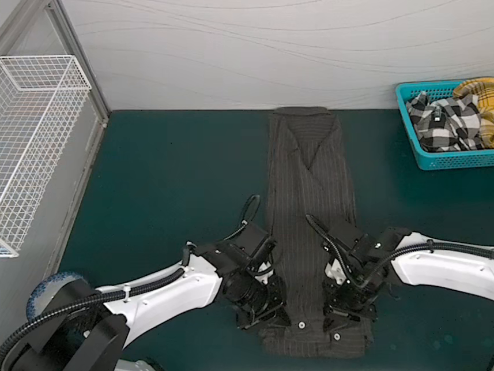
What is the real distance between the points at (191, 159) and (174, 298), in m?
0.614
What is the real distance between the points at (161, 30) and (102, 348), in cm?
82.9
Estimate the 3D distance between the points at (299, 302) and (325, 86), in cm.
61.7
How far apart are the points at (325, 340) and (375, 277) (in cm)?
24.5
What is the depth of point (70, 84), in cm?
75.5
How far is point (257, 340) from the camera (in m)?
0.816
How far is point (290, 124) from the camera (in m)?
1.191
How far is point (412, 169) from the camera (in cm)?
111.9
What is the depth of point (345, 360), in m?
0.809
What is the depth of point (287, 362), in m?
0.812
